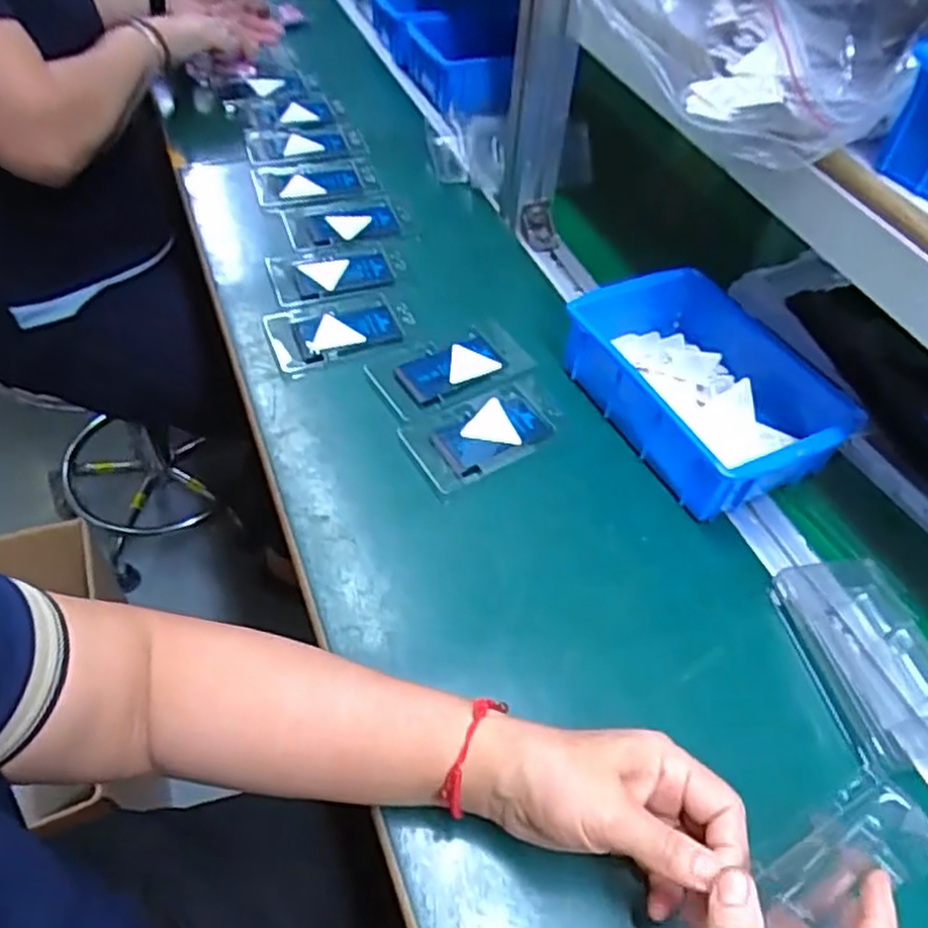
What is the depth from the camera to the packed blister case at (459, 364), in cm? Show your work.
Edges: (379, 393), (522, 348)
True size across the view ≈ 12.4 cm
Size in the image = √((522 − 379)² + (393 − 348)²) = 150 px
Focal length ≈ 740 px
Distance from the camera = focal length × true size / size in the image = 740 × 12.4 / 150 = 61.2 cm
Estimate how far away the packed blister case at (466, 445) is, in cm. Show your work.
Edges: (416, 463), (540, 403)
True size across the view ≈ 10.8 cm
Size in the image = √((540 − 416)² + (463 − 403)²) = 138 px
Distance from the camera = focal length × true size / size in the image = 740 × 10.8 / 138 = 57.9 cm
